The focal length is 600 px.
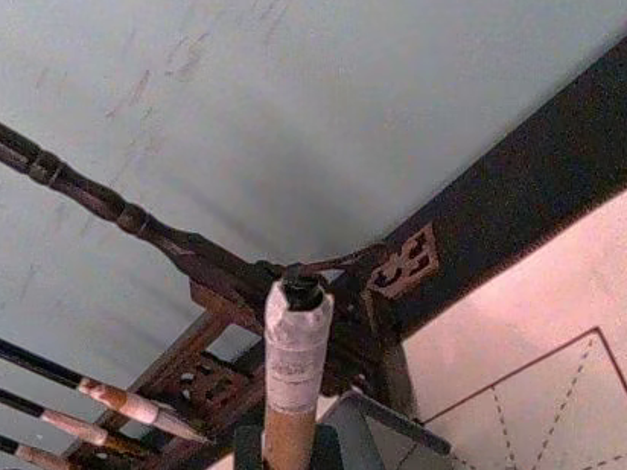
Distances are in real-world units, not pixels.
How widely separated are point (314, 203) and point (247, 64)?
0.103m

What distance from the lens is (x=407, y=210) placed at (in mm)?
396

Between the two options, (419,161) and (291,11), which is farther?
(419,161)

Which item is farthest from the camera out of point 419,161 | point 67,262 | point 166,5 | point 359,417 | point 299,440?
point 67,262

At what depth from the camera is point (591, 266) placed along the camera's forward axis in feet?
0.855

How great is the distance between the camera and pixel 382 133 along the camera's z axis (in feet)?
1.178

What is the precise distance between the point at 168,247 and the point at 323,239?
171mm

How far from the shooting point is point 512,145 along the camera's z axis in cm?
34.8

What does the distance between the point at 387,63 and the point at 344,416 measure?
0.632 feet

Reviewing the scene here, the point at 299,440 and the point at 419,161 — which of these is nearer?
the point at 299,440

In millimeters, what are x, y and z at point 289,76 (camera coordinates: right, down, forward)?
(-14, -87, 334)

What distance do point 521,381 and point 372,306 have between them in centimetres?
9.7

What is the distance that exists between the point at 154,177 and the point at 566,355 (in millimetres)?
253

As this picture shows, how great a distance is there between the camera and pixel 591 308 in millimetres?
251

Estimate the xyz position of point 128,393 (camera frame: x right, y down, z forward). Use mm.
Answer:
(-98, 84, 309)

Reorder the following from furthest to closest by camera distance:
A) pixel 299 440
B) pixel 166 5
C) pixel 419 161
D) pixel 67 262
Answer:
pixel 67 262 → pixel 419 161 → pixel 166 5 → pixel 299 440

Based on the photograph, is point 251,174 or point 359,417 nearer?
point 359,417

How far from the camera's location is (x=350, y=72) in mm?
334

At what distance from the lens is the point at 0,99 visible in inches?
13.18

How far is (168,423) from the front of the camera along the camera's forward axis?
1.032 feet

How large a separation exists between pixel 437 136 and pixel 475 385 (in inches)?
5.99

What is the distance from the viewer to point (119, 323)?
1.530 feet

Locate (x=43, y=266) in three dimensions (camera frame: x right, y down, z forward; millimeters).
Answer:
(-199, 23, 424)
